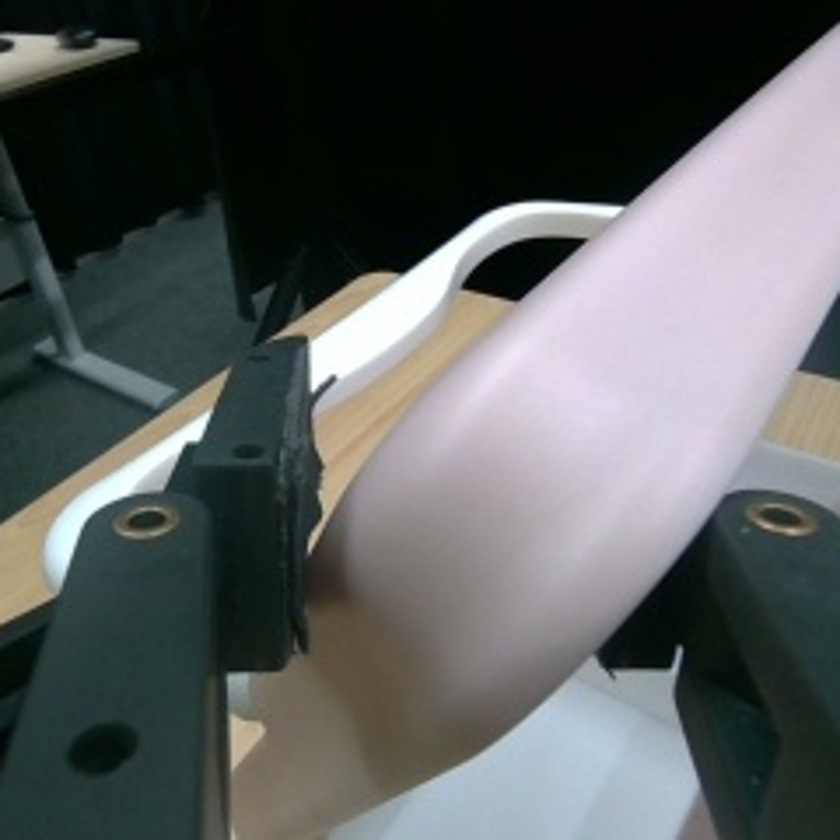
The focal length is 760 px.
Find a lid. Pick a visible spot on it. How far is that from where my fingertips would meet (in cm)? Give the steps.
Where the fingertips would meet: at (404, 387), depth ≈ 10.8 cm
Lid: at (607, 383), depth ≈ 8.4 cm
Forward = object depth - fingertip depth = 8.4 - 10.8 = -2.4 cm
Right of the fingertips ≈ 2.1 cm
Down from the fingertips ≈ 0.1 cm
Total distance = sqrt(forward^2 + right^2 + down^2) = sqrt((-2.4)^2 + 2.1^2 + 0.1^2) = 3.2 cm
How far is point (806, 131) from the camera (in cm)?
13.2
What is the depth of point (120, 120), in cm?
228.8
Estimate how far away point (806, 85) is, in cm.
14.8
